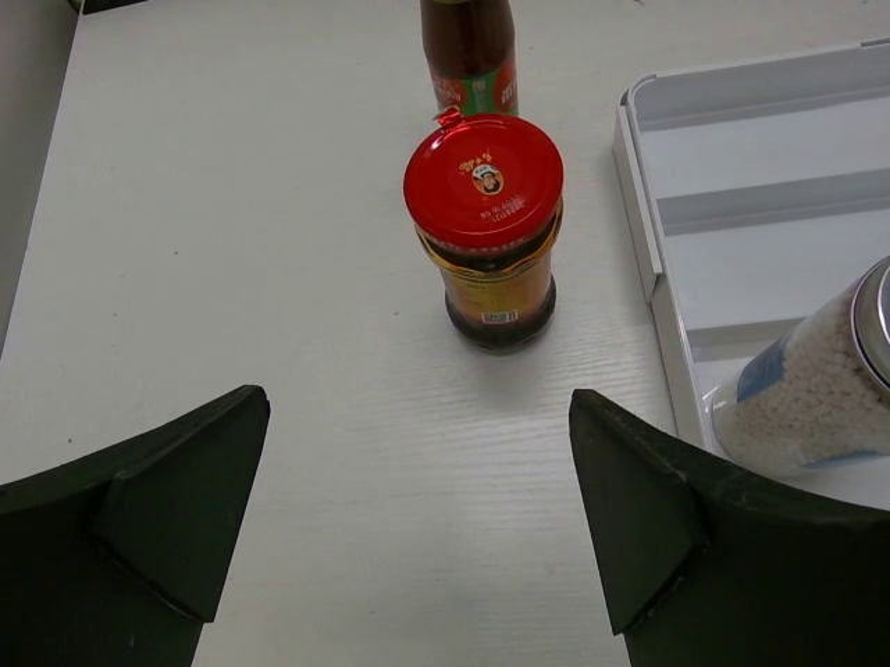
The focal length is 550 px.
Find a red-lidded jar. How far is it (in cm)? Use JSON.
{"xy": [483, 179], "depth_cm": 22.0}
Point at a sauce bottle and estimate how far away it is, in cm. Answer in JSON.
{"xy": [467, 34], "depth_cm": 28.6}
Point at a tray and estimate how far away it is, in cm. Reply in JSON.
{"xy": [753, 163], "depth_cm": 34.1}
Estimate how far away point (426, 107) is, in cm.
41.4
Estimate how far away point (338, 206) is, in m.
0.395
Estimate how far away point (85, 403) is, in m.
0.375
